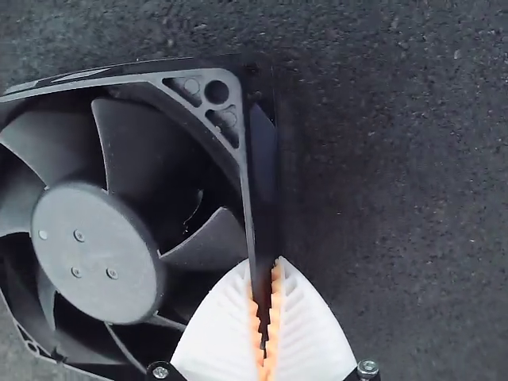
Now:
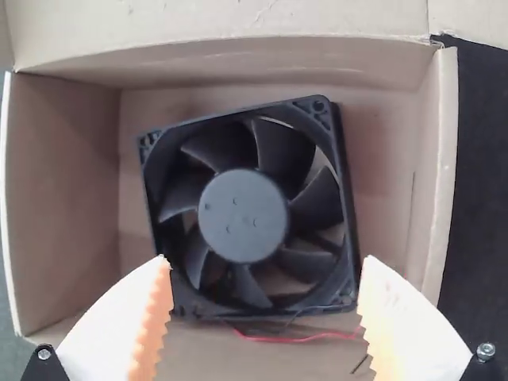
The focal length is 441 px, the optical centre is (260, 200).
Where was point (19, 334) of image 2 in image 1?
out of view
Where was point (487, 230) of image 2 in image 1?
out of view
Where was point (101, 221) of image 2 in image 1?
out of view
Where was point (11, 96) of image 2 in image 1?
out of view
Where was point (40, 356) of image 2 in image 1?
on the gripper
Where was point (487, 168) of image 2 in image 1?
out of view
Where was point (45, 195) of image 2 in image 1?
out of view
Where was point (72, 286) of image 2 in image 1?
out of view
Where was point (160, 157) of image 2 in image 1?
out of view
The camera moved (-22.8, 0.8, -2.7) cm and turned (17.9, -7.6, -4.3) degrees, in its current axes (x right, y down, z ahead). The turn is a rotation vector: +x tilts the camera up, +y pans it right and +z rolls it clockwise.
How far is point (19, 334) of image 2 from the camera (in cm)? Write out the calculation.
Same point in image 1: out of view, so can't triangulate
Depth ≈ 16.6 cm
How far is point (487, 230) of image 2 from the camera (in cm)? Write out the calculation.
Same point in image 1: out of view, so can't triangulate
Depth ≈ 18.7 cm
